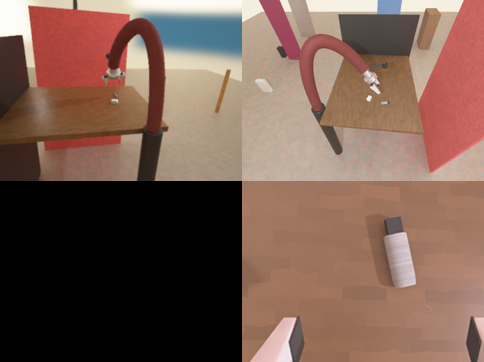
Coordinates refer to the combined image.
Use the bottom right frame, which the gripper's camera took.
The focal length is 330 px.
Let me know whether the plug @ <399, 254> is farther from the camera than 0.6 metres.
no

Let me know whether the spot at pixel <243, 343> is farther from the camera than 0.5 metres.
no

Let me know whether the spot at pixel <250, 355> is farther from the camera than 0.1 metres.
yes

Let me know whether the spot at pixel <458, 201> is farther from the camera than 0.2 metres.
yes

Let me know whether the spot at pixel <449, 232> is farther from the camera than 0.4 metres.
no

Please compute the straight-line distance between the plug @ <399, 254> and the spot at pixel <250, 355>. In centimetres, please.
13.4 centimetres

